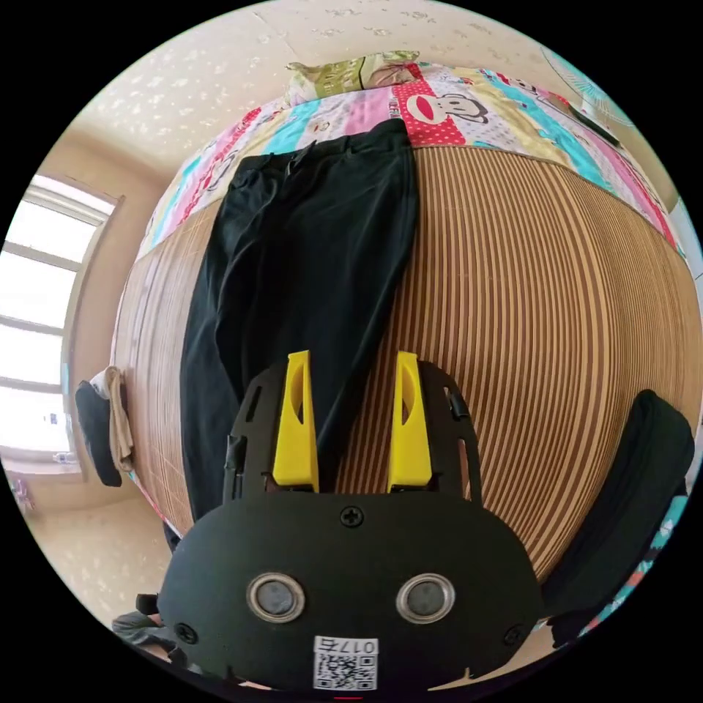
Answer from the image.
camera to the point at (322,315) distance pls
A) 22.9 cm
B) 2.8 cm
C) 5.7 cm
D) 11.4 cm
A
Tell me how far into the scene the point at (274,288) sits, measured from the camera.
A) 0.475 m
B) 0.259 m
B
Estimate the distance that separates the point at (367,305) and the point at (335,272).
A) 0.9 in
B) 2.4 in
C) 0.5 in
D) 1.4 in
B
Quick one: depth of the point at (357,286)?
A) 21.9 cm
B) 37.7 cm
A
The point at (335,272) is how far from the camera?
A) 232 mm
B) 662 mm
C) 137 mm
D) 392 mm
A
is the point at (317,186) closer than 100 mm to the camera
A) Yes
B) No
B
